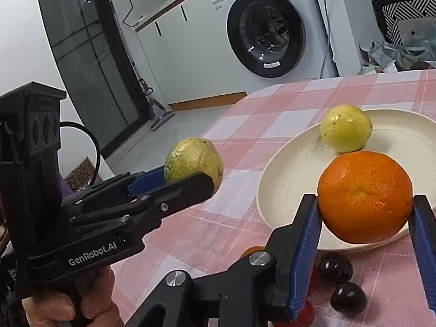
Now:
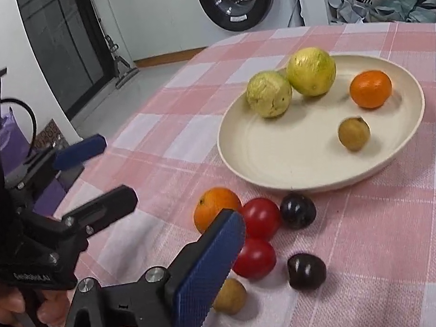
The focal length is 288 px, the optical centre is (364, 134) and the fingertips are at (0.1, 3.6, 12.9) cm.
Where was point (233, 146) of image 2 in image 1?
[272, 202]
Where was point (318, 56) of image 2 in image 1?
[351, 114]
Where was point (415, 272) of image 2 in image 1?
out of view
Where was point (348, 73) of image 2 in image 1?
[381, 128]
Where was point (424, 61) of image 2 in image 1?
out of view
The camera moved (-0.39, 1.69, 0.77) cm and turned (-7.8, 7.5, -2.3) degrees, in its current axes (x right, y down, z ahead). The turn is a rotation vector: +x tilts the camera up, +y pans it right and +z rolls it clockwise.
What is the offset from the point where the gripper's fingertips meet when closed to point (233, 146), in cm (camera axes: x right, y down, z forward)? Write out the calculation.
Match in image 1: (272, 202)
Lens distortion: too large to triangulate
Depth by eye ~ 25.2 cm
Right of the camera ~ -12.3 cm
Down from the camera ~ 1.2 cm
From the fingertips = (right, down, depth) - fingertips = (-12.3, 1.2, 25.2) - (0.1, 3.6, 12.9) = (-12.4, -2.4, 12.3) cm
Would closing now pinch that exact spot? no
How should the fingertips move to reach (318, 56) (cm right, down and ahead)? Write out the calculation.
Match in image 1: (351, 114)
Lens distortion: too large to triangulate
Depth by eye ~ 28.1 cm
Right of the camera ~ -4.6 cm
Down from the camera ~ -7.9 cm
From the fingertips = (right, down, depth) - fingertips = (-4.6, -7.9, 28.1) - (0.1, 3.6, 12.9) = (-4.7, -11.5, 15.2) cm
Would closing now pinch that exact spot? no
